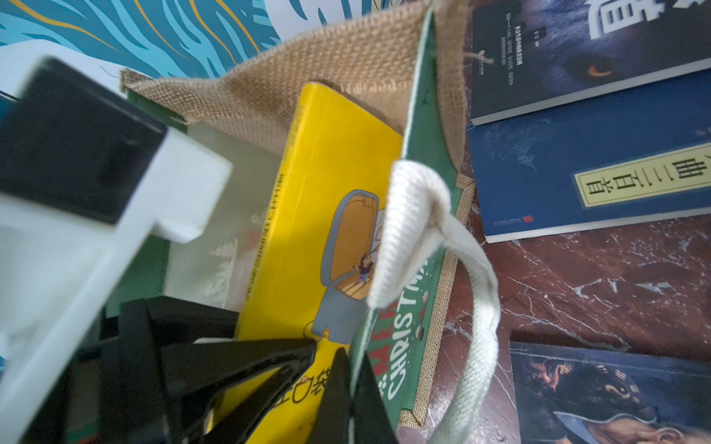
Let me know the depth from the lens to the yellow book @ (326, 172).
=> 4.5 in
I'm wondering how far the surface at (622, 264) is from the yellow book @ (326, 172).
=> 10.0 in
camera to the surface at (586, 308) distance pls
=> 8.2 in
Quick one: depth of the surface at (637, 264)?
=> 7.8 in
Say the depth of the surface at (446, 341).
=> 10.4 in
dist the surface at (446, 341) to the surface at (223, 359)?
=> 9.2 in
